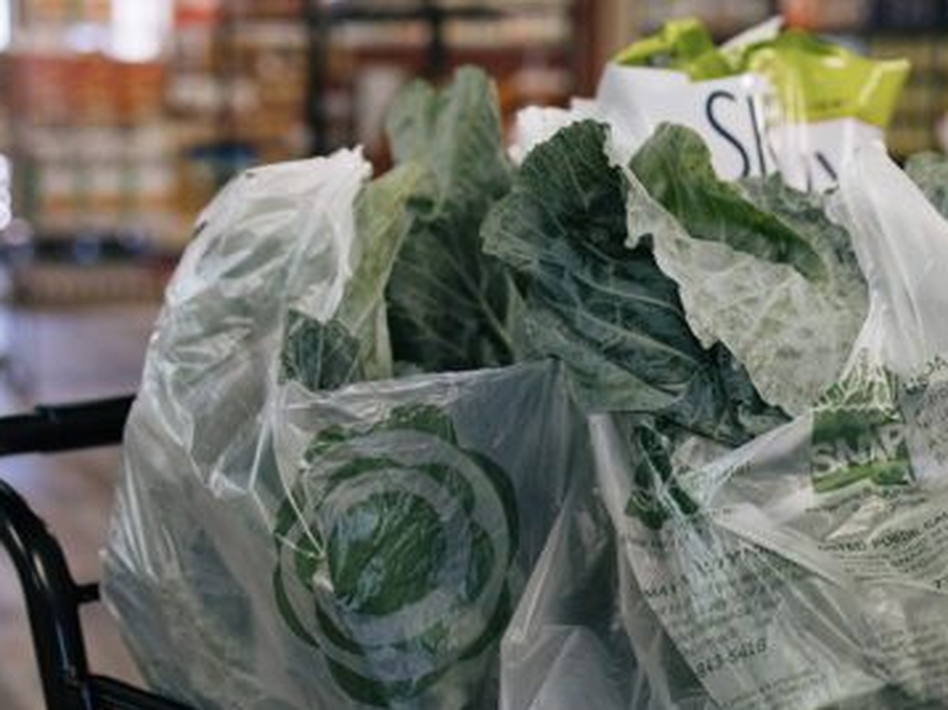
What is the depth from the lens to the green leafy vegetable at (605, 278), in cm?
87.2
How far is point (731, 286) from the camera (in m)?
0.879
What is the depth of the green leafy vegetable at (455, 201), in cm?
106.3
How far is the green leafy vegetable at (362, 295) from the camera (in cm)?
98.7
